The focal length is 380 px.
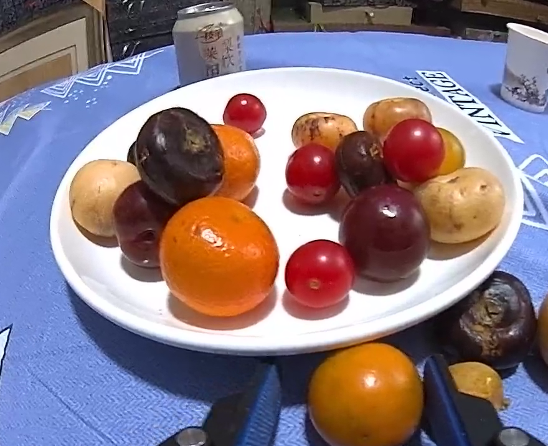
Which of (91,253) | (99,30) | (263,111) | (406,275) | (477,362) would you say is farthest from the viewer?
(99,30)

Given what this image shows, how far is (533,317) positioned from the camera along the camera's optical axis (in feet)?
0.41

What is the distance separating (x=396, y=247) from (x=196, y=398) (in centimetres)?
9.8

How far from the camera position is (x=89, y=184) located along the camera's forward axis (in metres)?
0.18

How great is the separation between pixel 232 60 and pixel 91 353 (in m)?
0.27

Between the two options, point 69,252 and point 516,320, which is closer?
point 516,320

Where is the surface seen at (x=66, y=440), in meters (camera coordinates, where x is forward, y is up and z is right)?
(0.123, -0.083, -0.091)

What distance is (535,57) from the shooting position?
289mm

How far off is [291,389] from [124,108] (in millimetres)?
334

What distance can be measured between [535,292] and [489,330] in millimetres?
55

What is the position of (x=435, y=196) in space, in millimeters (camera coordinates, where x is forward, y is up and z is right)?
(155, 13, 69)

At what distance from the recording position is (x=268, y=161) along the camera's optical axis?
24.4cm

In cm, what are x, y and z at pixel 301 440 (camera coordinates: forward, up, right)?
(11.9, -7.6, 0.7)

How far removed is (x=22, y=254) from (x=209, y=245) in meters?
0.17

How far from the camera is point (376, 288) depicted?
155mm

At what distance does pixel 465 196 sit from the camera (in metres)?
0.15

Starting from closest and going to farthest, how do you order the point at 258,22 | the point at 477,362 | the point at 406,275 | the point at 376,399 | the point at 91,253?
the point at 376,399
the point at 477,362
the point at 406,275
the point at 91,253
the point at 258,22

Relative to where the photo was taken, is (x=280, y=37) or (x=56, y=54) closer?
(x=280, y=37)

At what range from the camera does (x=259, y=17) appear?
1179 mm

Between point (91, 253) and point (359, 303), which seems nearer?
point (359, 303)

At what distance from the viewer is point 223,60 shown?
321mm

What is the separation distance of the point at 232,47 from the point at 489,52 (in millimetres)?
414

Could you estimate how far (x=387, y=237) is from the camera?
14.2 centimetres
